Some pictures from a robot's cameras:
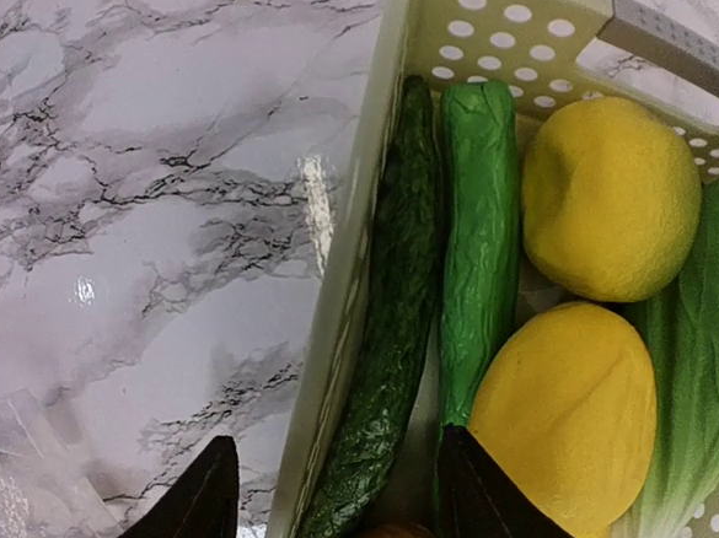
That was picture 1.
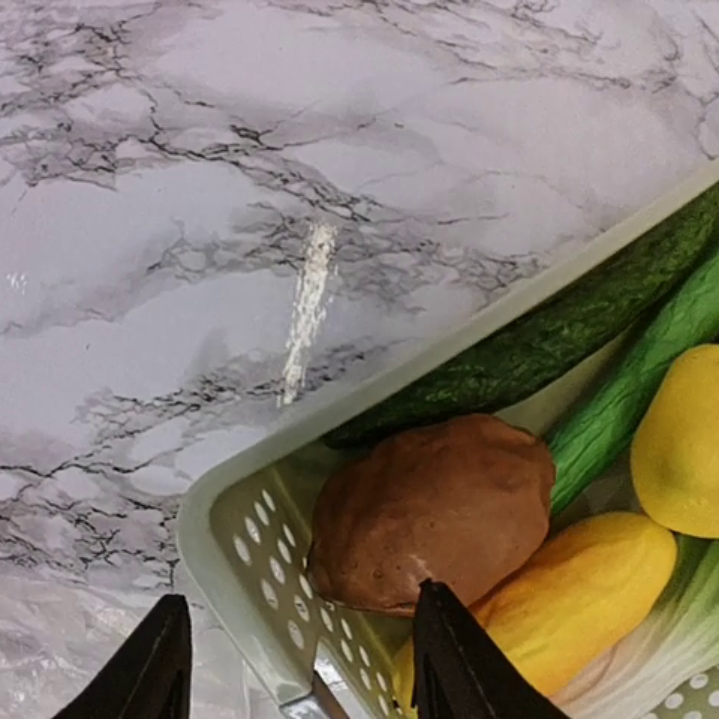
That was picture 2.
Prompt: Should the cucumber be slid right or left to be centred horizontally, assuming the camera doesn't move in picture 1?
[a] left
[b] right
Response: a

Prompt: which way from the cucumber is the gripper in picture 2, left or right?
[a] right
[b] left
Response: b

